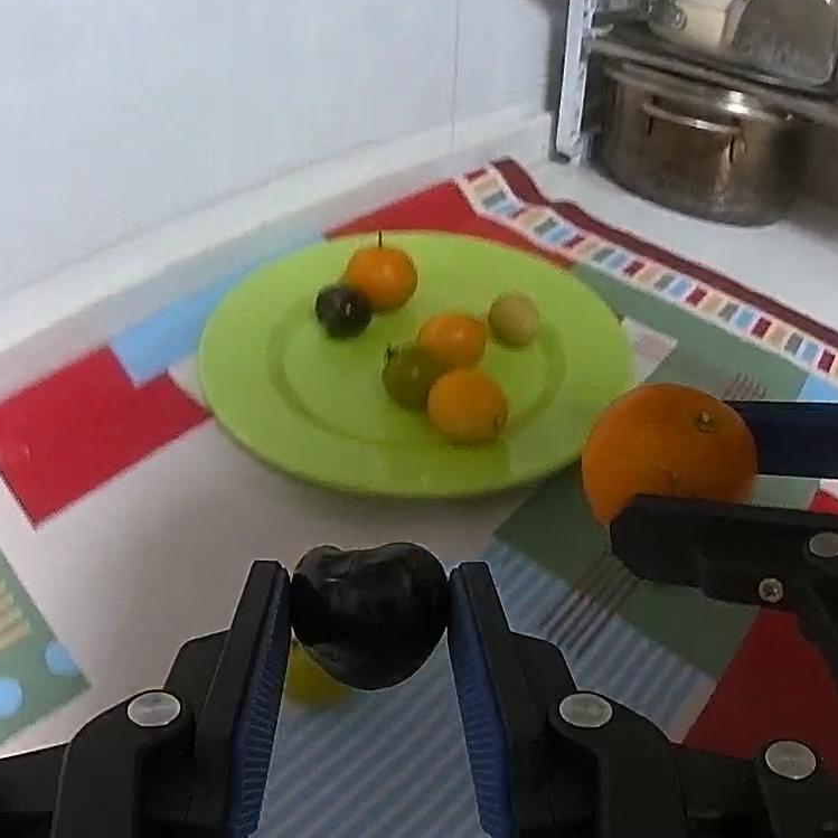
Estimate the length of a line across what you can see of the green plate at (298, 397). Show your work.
True size ≈ 21.6 cm
Edge pixels: (198, 365), (631, 365)
Apparent size = 631 − 198 = 433 px
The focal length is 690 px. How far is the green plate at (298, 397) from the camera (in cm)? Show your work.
Distance from the camera = focal length × true size ÷ apparent size = 690 × 21.6 ÷ 433 = 34.4 cm
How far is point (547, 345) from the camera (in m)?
0.358
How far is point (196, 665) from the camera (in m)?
0.092
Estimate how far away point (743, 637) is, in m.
0.229
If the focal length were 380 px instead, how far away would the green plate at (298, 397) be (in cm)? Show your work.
Distance from the camera = focal length × true size ÷ apparent size = 380 × 21.6 ÷ 433 = 19.0 cm
